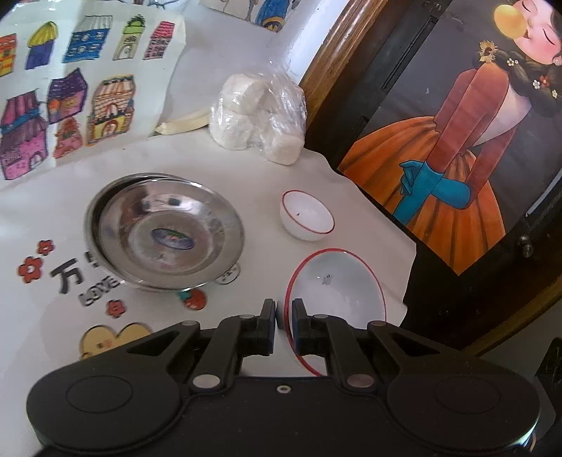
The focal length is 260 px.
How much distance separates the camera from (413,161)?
72.3 centimetres

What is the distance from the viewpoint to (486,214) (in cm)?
66.4

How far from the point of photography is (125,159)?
317 mm

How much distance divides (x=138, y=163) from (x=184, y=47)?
0.197m

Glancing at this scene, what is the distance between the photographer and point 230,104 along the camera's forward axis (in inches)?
15.78

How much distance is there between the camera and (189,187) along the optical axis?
12.01 inches

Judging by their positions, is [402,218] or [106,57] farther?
[402,218]

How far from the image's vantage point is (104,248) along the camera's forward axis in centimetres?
20.3

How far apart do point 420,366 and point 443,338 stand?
1069 millimetres

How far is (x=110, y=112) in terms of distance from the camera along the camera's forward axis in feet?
0.913

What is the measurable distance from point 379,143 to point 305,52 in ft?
1.223

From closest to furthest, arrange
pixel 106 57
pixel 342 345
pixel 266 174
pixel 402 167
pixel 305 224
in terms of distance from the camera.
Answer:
pixel 342 345 < pixel 106 57 < pixel 305 224 < pixel 266 174 < pixel 402 167

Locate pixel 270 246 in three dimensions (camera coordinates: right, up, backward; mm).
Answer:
(-18, -6, -350)

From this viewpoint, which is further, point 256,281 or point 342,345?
point 256,281

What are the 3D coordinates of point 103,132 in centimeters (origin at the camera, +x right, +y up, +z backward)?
(-26.2, 15.9, -29.2)

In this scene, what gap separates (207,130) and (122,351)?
477 mm

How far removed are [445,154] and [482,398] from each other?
0.820 m

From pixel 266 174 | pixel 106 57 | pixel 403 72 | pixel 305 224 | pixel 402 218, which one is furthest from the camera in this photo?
pixel 402 218

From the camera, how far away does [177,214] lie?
0.959 feet

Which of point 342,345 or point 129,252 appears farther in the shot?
point 129,252

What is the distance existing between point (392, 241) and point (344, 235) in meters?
0.144

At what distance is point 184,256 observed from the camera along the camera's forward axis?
0.860ft

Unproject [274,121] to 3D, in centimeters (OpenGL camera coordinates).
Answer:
(-1.6, 21.8, -44.1)
